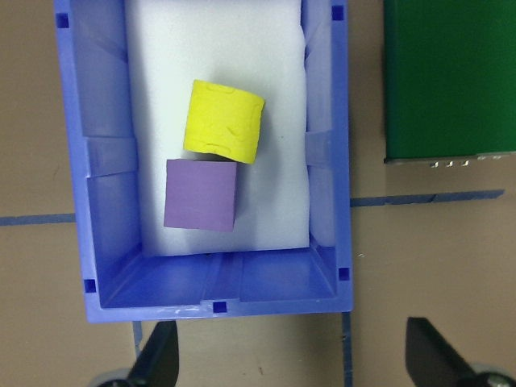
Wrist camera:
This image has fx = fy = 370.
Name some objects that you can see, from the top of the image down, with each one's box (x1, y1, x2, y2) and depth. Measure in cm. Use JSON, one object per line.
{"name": "blue plastic bin", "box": [55, 0, 352, 322], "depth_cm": 31.4}
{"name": "white foam sheet", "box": [126, 0, 309, 256], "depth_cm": 35.8}
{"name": "green box", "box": [385, 0, 516, 162], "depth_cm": 32.6}
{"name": "yellow block", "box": [184, 80, 264, 164], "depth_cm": 30.8}
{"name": "purple cube", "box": [164, 160, 237, 231], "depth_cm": 31.3}

